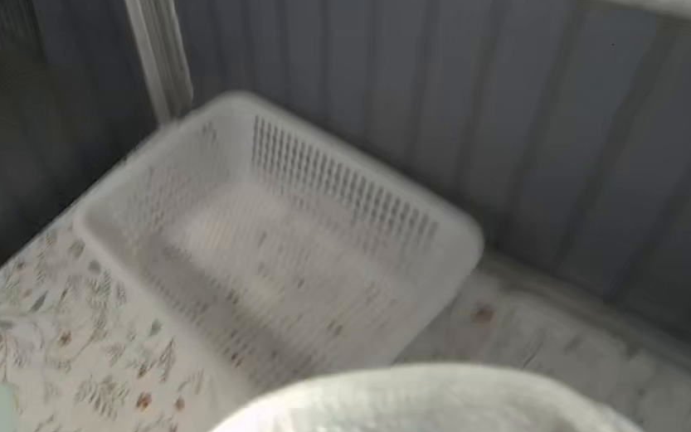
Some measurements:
viewer distance to pixel [292, 30] - 661 mm
pixel [196, 337] depth - 587 mm
depth to pixel [453, 163] - 652 mm
pixel [25, 361] distance from viewpoint - 557 mm
range to pixel [118, 227] - 628 mm
estimated 3D distance, pixel [318, 285] to pixel [292, 30] - 274 mm
pixel [454, 152] depth estimate - 642 mm
estimated depth of pixel [318, 285] - 646 mm
